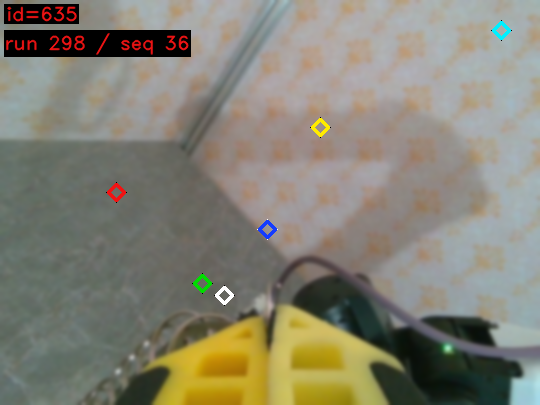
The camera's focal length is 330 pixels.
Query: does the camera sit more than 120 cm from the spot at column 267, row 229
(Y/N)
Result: N
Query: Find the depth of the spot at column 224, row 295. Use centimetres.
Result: 53.1 cm
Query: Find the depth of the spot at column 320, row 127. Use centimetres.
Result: 69.3 cm
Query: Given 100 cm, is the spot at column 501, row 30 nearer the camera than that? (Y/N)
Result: Y
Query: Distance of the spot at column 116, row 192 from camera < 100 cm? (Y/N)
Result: Y
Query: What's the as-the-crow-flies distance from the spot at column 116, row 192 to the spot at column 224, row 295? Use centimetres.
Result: 24.7 cm
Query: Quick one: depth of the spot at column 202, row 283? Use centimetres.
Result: 52.2 cm
